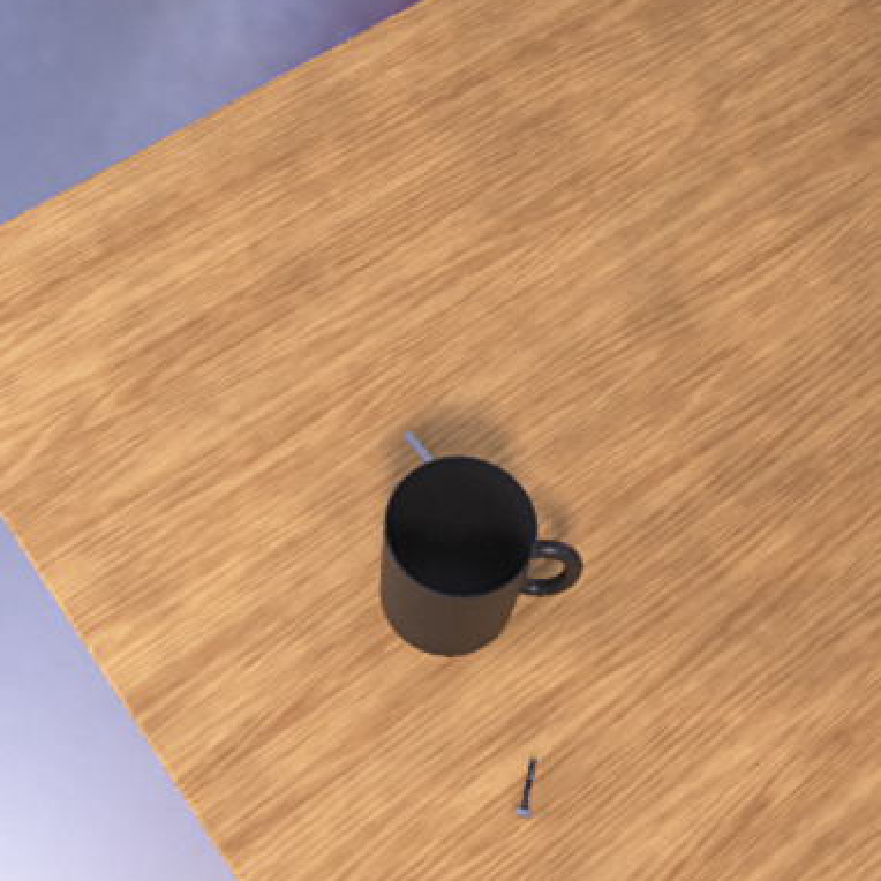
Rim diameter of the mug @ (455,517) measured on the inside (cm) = 7.5
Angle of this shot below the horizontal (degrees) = 63
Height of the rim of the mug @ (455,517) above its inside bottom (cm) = 9.4
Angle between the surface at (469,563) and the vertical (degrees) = 90
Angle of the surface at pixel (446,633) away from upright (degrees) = 0
